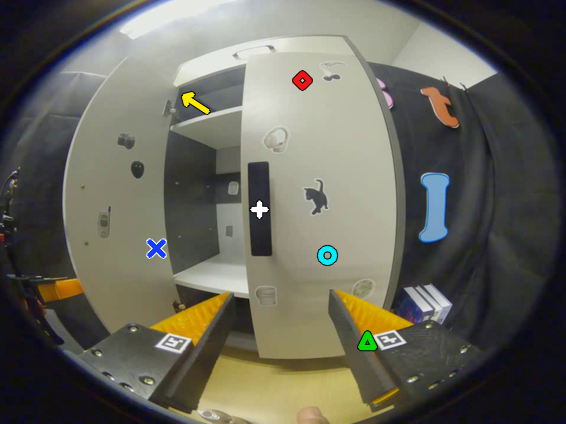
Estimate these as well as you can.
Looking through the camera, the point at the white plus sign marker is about 11 inches away.
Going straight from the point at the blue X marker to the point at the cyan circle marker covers 15 inches.
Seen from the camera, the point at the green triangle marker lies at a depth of 3 inches.
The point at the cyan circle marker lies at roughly 11 inches from the camera.
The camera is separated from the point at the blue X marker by 14 inches.
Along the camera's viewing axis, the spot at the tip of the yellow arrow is 16 inches out.
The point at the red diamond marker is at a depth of 10 inches.
